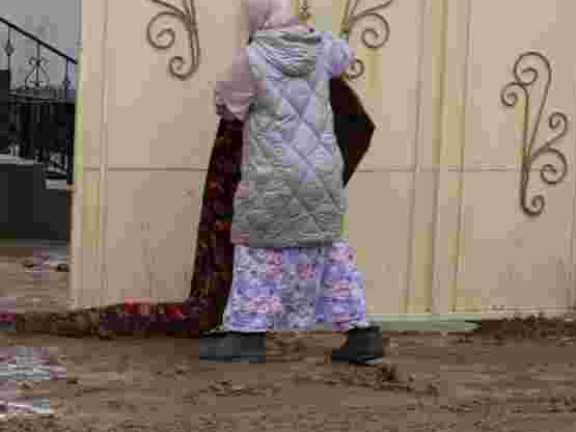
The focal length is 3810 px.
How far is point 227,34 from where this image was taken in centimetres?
1793

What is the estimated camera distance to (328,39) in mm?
16640

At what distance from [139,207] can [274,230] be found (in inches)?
60.6

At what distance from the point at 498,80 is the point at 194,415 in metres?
4.50

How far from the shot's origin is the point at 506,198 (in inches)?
733

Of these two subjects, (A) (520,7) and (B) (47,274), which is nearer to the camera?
(A) (520,7)

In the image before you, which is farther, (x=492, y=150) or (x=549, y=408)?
(x=492, y=150)

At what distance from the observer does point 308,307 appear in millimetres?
16747

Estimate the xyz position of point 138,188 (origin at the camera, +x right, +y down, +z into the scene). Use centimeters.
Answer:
(-70, -13, 1778)

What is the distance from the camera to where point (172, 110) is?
701 inches

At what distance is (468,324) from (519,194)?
681mm

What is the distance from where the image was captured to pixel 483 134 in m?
18.5

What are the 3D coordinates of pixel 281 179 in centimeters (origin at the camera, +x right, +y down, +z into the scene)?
(-3, -16, 1634)

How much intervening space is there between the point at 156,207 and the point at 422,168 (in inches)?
54.6

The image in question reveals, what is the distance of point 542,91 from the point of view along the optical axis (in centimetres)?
1867

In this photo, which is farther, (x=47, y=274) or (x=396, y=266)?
(x=47, y=274)

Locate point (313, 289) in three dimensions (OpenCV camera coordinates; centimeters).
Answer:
(11, 32, 1670)

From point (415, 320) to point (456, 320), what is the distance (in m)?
0.23

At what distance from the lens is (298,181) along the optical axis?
53.6 feet

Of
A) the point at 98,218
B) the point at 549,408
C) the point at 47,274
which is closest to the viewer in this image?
the point at 549,408

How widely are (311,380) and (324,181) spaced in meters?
0.97

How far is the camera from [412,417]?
1456 cm

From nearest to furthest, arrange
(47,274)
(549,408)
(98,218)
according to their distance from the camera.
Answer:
(549,408) → (98,218) → (47,274)
